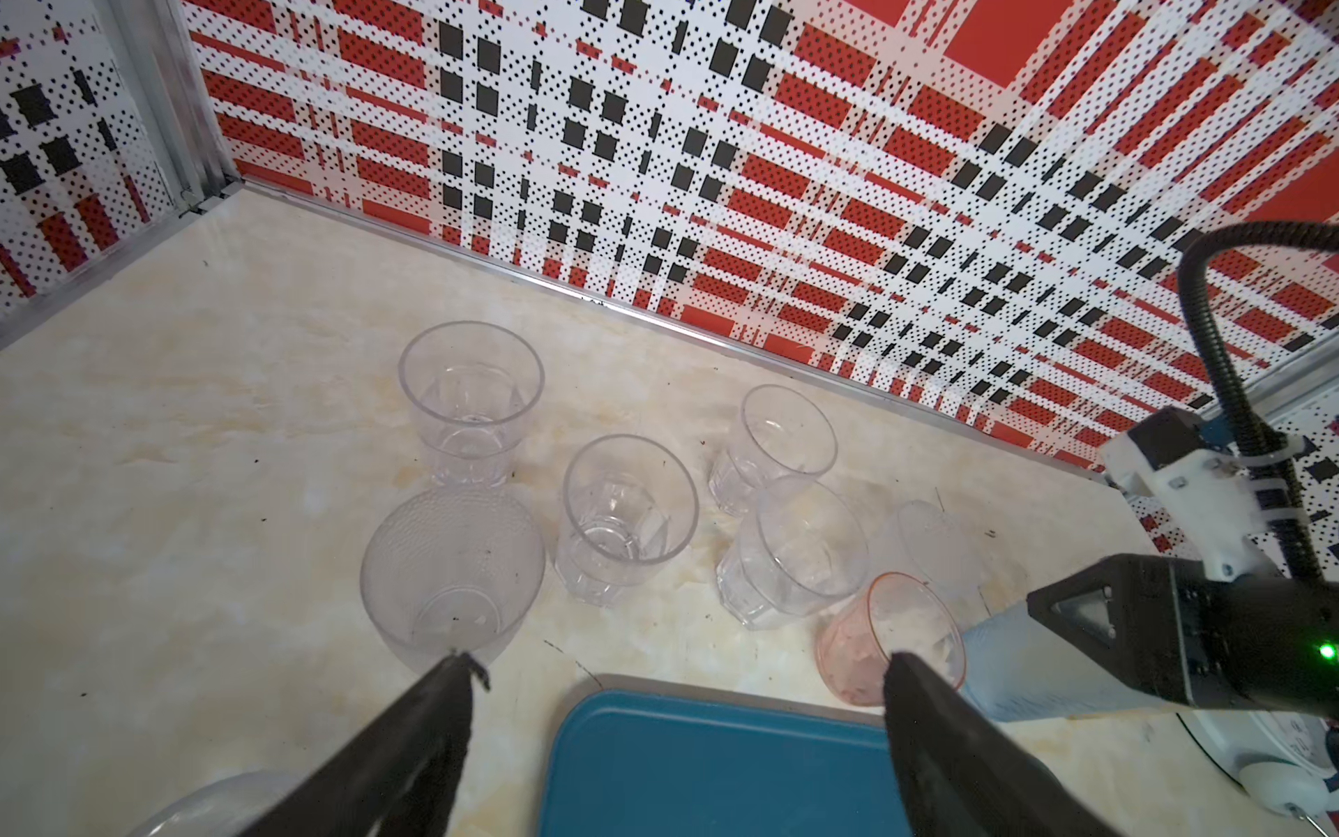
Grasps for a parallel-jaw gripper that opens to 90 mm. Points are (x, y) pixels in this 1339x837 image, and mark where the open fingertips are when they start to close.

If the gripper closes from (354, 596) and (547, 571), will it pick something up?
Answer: Yes

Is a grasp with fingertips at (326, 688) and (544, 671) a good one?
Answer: No

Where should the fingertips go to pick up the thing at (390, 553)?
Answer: [[354, 594], [548, 573]]

